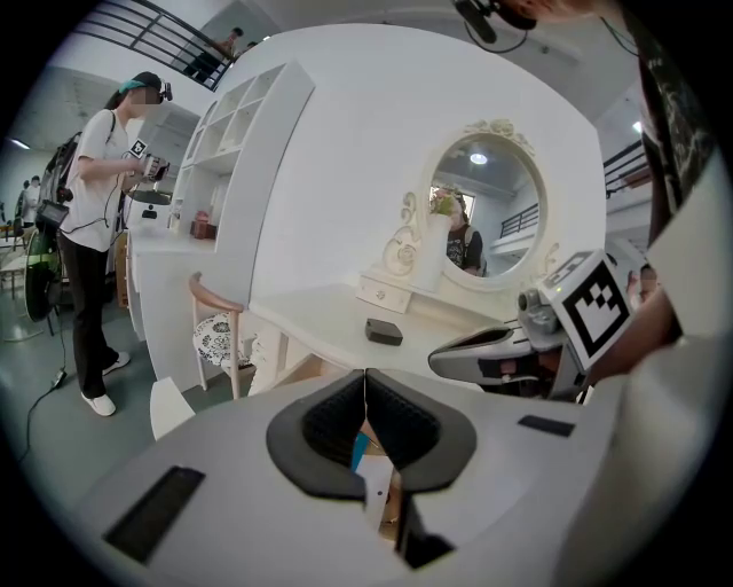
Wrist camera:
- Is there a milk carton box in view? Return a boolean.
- false
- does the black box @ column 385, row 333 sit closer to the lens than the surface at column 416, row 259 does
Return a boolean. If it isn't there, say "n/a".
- true
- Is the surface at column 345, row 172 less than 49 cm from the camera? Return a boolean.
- false
